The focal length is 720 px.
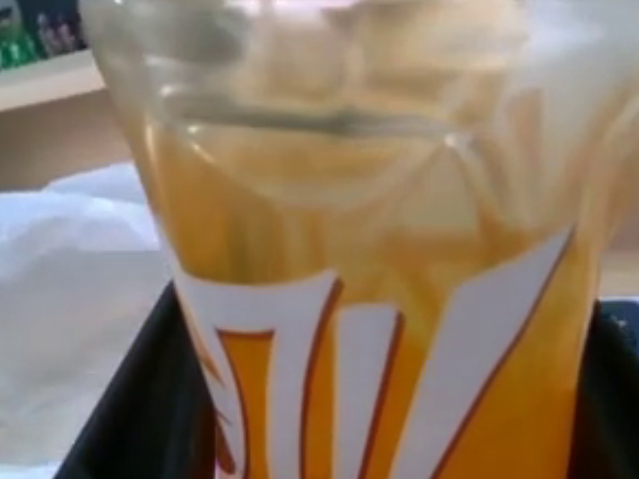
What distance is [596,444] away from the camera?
82mm

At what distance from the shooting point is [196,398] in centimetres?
8.8

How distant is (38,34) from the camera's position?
7.589ft

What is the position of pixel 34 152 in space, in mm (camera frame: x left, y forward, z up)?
(312, 788, 94)

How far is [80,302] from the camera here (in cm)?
53.1

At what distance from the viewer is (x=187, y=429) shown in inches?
3.29

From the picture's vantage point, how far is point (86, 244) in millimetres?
509

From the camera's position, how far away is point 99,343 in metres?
0.533

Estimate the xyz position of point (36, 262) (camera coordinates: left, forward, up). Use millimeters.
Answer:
(199, 502, -17)

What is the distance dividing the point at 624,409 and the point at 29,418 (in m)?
0.453

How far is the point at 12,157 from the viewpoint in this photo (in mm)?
802

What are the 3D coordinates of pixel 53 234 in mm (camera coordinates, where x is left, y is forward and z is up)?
(184, 495, 3)

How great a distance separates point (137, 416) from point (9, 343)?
0.461 meters

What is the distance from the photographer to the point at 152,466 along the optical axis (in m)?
0.081
